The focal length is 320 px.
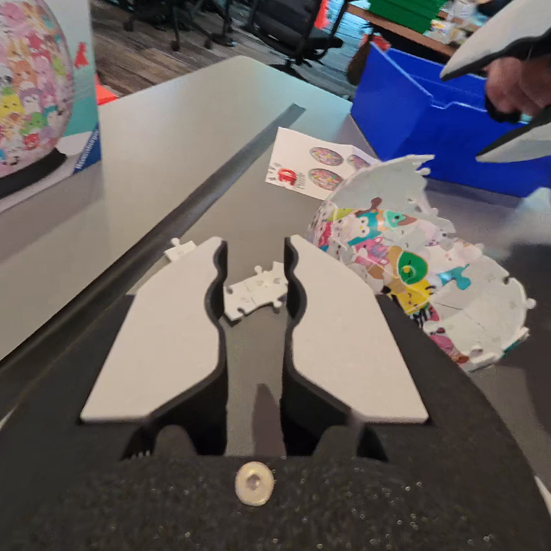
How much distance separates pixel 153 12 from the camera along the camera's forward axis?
93.95 inches

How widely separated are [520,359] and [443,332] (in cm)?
19.5

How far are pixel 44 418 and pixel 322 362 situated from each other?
5.8 cm

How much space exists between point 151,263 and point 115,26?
3.053 m

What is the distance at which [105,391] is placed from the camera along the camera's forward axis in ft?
0.216

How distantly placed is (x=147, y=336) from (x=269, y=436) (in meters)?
0.125

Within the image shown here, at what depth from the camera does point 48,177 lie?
9.18 inches

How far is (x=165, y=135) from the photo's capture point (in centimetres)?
33.5

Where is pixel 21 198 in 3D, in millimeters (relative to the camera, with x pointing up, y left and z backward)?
(57, 188, -220)

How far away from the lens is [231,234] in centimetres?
26.9

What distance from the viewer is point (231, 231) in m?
0.271

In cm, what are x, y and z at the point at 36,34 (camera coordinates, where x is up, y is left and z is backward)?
(14.5, 14.4, -17.6)

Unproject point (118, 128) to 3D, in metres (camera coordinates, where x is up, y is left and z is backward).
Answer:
(0.157, 0.167, -0.319)

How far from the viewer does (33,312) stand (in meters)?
0.177

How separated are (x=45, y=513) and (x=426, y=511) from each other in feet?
0.182

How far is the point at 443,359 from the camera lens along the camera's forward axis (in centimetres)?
7.7

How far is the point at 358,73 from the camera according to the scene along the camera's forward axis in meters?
2.307
